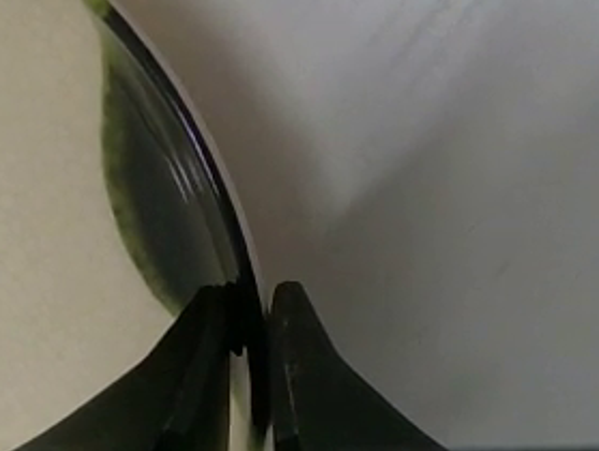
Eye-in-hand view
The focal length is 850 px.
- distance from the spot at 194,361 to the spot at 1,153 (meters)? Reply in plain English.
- About 0.085 m.
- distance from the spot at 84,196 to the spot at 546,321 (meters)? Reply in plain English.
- About 0.088 m.
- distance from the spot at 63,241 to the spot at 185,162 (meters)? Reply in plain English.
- About 0.036 m.
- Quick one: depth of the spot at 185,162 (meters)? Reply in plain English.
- It's about 0.151 m away.
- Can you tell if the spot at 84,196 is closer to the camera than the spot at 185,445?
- no
